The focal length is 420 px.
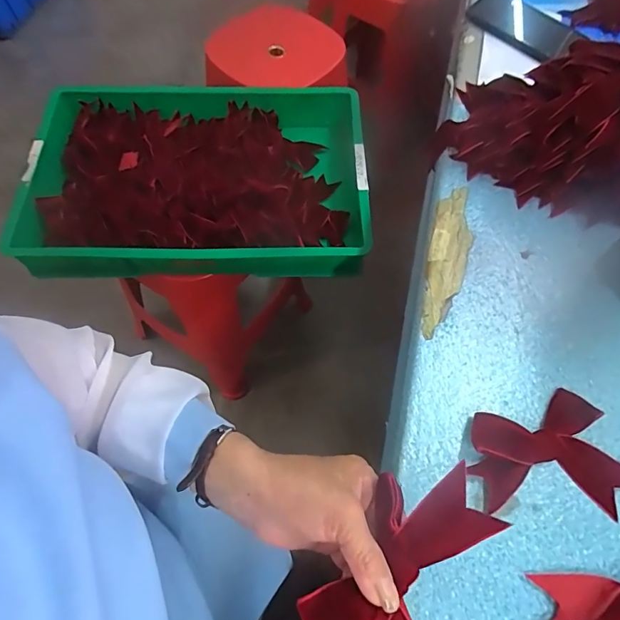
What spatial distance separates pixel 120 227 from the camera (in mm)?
683

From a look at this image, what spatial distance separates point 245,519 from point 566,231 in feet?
1.44

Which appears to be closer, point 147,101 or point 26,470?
point 26,470

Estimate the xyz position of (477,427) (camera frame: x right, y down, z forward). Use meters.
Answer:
(0.141, 0.100, 0.351)

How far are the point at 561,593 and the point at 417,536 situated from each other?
14.8 centimetres

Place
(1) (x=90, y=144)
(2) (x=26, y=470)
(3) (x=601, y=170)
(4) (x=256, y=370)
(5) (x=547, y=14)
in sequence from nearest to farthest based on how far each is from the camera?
(2) (x=26, y=470)
(3) (x=601, y=170)
(5) (x=547, y=14)
(1) (x=90, y=144)
(4) (x=256, y=370)

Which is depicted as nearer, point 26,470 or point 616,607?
point 26,470

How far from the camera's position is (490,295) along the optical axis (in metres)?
0.43

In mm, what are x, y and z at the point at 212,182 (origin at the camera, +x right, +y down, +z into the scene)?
(-158, -205, 690)

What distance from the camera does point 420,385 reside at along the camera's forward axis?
37.8cm

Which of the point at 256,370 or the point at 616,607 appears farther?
the point at 256,370

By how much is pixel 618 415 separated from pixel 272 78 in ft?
3.35

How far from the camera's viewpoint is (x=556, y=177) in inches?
17.96

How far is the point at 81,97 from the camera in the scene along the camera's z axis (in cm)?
80.0

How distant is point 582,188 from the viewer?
46.6 cm

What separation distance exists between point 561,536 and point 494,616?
0.272 feet

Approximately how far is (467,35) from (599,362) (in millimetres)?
485

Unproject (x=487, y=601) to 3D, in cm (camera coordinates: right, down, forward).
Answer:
(13.2, 21.6, 30.5)

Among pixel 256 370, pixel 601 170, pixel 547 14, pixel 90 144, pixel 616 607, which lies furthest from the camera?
pixel 256 370

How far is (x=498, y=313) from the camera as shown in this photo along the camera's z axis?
16.39 inches

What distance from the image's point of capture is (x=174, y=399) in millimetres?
317

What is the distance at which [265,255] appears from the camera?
0.64m

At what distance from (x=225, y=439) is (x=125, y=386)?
8.8 cm
